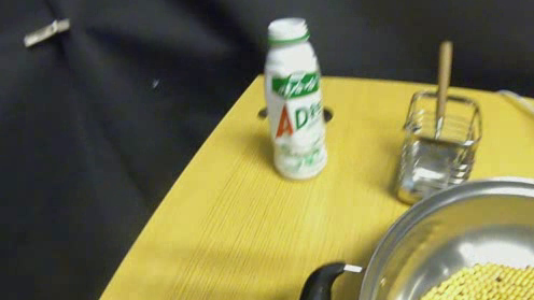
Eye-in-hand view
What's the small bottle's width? ~2.1 inches
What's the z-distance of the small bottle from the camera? ~12.0 inches
